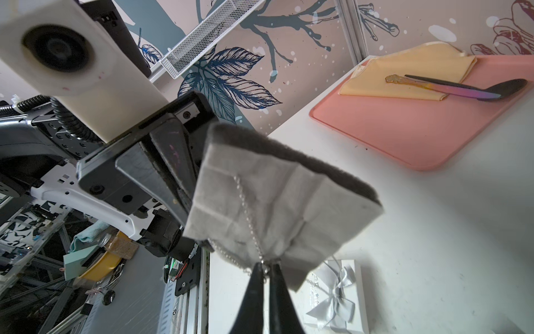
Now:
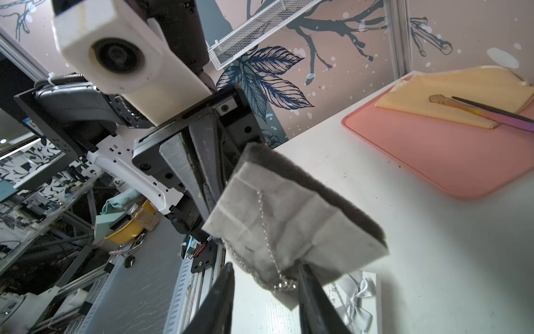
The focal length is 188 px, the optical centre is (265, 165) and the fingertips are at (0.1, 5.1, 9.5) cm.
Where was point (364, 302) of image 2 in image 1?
[345, 292]
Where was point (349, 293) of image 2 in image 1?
[330, 285]
